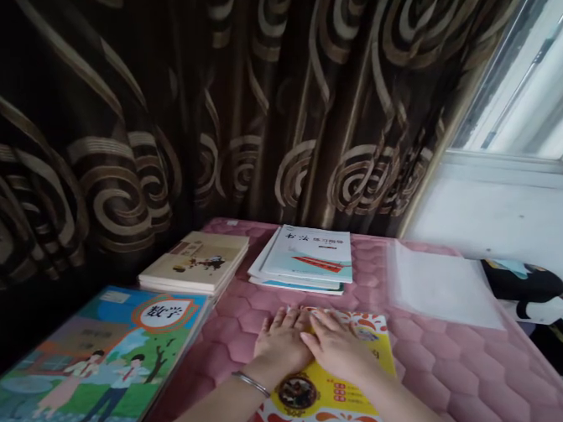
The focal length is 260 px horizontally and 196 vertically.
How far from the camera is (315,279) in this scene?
1.888ft

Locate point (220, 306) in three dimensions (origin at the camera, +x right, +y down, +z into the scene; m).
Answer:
(-0.126, 0.261, 0.512)

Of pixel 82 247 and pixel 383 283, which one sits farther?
pixel 383 283

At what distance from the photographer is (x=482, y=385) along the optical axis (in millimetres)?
350

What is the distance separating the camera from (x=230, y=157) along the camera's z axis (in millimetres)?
816

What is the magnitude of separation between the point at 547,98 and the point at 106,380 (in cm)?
157.7

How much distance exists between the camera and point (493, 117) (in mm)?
1317

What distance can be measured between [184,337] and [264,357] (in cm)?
13.4

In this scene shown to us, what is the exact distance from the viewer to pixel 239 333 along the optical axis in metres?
0.432

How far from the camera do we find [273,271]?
0.598m

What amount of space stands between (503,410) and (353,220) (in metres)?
0.622

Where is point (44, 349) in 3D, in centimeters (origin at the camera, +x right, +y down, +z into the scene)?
(-33.1, 25.7, 34.1)

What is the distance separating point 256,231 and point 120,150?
0.489 metres

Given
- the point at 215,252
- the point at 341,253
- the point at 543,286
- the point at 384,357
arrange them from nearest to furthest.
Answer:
the point at 384,357 → the point at 215,252 → the point at 341,253 → the point at 543,286

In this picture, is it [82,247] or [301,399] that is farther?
[82,247]

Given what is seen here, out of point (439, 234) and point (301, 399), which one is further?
point (439, 234)

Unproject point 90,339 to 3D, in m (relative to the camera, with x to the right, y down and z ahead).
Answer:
(-0.281, 0.253, 0.362)

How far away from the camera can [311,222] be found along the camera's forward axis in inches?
36.75

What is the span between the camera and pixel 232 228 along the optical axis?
84.5 cm

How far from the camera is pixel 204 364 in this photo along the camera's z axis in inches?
14.65

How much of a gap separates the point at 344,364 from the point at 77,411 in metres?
0.320

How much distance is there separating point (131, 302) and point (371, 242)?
0.646 meters

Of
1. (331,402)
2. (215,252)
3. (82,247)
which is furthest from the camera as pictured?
(215,252)
